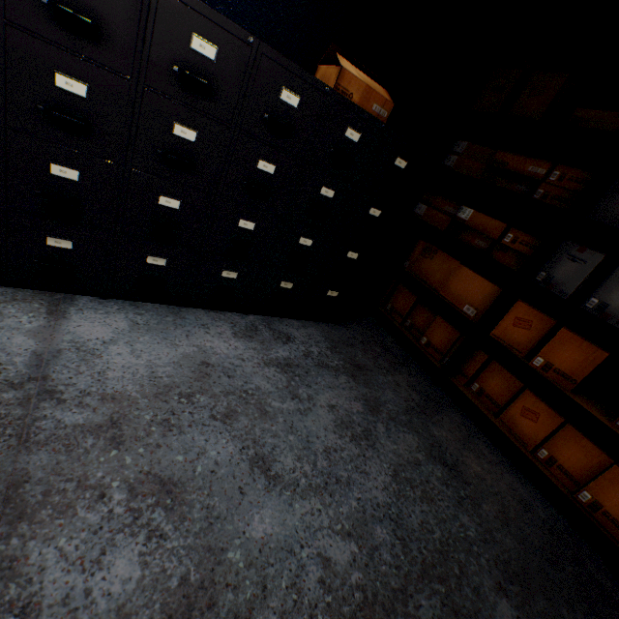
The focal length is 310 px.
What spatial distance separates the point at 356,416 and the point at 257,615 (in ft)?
3.12

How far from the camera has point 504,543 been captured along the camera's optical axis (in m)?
1.36

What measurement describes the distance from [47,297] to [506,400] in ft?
8.71

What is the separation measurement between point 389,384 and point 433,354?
2.01 ft

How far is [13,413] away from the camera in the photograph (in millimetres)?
981

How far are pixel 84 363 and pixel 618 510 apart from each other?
8.35 feet

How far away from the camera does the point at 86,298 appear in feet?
5.10

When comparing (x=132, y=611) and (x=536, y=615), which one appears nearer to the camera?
(x=132, y=611)

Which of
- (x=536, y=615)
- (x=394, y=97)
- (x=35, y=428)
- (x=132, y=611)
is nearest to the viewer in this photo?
(x=132, y=611)

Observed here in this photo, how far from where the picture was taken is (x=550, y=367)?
180cm

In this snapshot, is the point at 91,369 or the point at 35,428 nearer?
the point at 35,428

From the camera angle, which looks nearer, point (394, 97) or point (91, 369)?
point (91, 369)

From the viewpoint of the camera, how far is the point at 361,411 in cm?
171

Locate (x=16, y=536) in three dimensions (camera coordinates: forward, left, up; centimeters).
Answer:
(76, 72, -56)

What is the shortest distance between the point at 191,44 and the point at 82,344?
1281 millimetres

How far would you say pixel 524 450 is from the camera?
1.85 meters

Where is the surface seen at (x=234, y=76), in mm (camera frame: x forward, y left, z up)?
(1305, 316, 981)

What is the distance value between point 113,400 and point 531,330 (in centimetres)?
224

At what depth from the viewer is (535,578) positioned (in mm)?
1272

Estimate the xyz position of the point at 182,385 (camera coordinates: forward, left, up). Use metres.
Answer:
(1.35, 0.55, -0.33)

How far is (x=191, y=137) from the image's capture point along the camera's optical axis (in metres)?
1.36

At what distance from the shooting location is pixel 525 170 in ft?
6.66

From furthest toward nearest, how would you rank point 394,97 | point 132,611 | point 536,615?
1. point 394,97
2. point 536,615
3. point 132,611
